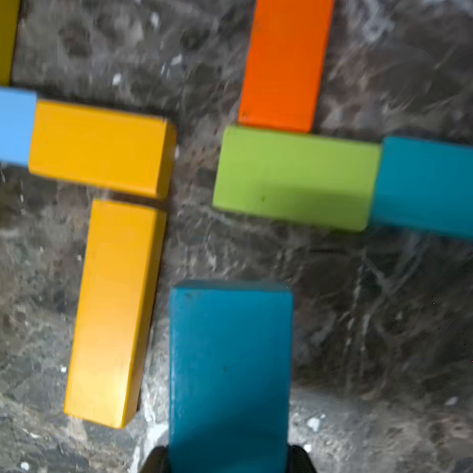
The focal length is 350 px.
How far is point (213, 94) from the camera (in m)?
0.152
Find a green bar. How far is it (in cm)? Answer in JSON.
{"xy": [295, 177], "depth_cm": 13.4}
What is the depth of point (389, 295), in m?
0.145
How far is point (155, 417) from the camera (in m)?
0.164
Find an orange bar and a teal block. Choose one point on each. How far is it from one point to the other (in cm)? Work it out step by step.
Orange bar: at (287, 37), depth ≈ 13.3 cm
Teal block: at (229, 362), depth ≈ 8.2 cm
Offset in the image plane ≈ 10.5 cm
Depth offset = 13.3 - 8.2 = 5.1 cm
Straight-line distance = √(offset in the image plane² + depth offset²) = √(10.5² + 5.1²) = 11.7 cm
